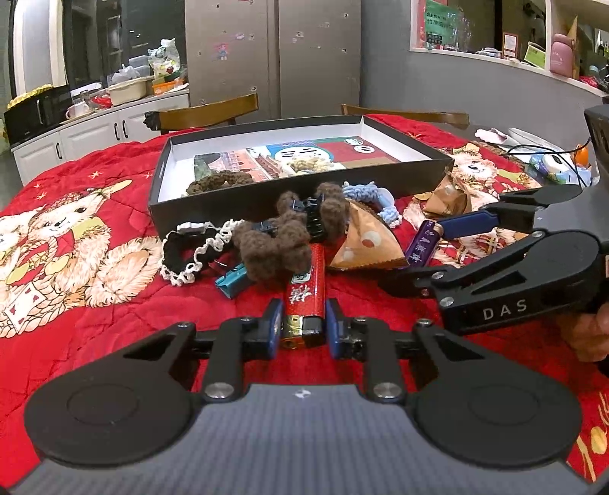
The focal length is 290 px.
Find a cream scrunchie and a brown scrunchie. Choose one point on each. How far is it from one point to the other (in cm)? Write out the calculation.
Cream scrunchie: pixel (306, 164), depth ≈ 31.5 cm
Brown scrunchie: pixel (219, 181), depth ≈ 29.1 cm
Difference in the image plane ≈ 9.6 cm
Depth difference = 31.5 − 29.1 = 2.4 cm
Straight-line distance = √(difference in the image plane² + depth difference²) = √(9.6² + 2.4²) = 9.9 cm
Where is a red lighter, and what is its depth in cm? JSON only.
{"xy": [305, 295], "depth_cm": 16.4}
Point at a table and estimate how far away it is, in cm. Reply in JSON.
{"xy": [95, 335], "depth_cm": 14.6}
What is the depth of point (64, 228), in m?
0.254
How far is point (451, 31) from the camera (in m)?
0.867
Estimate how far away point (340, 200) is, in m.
0.203
